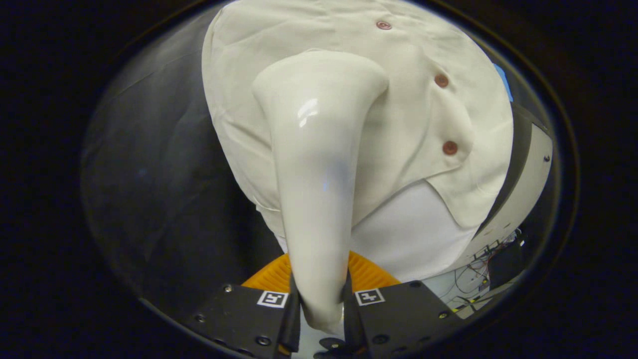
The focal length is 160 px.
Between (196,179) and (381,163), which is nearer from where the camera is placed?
(381,163)

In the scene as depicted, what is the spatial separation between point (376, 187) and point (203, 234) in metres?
0.368

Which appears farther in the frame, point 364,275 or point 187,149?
point 187,149

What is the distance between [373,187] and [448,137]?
0.095 m

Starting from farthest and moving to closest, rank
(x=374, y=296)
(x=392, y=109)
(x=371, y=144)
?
(x=371, y=144)
(x=392, y=109)
(x=374, y=296)

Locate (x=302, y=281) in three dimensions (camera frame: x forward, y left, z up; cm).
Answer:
(8.6, 1.3, -6.9)

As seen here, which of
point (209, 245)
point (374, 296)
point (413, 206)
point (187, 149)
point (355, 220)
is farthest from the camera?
point (209, 245)

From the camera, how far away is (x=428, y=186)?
5.82 inches

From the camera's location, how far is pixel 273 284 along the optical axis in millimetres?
83

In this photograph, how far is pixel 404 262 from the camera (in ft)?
0.705

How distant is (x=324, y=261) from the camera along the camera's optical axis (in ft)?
0.276

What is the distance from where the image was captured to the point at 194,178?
259 millimetres

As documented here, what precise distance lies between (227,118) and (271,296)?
18.5cm

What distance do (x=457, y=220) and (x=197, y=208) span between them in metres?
0.466

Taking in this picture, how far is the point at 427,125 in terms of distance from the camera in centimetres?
11.2

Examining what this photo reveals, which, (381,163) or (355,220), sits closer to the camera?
(381,163)

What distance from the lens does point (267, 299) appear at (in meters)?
0.060

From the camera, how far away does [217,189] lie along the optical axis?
303 millimetres

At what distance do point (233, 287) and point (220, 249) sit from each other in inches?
12.86

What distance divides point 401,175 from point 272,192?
0.139 meters

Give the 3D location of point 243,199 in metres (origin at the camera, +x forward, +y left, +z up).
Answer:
(0.353, 0.187, -0.035)

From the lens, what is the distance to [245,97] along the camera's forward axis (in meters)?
0.124

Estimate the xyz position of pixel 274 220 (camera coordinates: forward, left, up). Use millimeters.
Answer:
(212, 66, -54)
